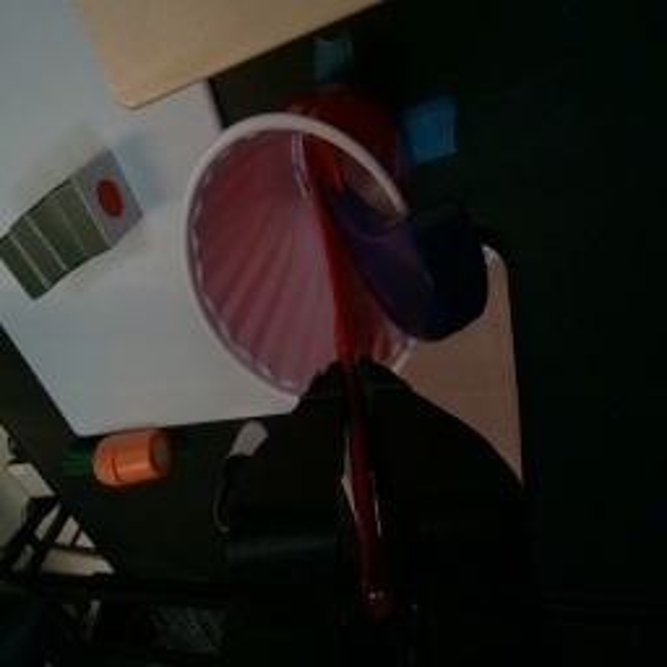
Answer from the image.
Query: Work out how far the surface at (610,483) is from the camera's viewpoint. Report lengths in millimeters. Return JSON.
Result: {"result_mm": 306}
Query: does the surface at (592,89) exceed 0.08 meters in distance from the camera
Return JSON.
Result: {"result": true}
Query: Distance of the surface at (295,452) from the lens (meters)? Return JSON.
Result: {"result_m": 0.086}
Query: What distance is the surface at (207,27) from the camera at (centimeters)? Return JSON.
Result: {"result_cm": 11.7}
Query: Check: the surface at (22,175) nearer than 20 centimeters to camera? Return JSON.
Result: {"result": false}
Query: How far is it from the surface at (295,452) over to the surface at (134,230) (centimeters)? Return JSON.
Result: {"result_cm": 23.4}
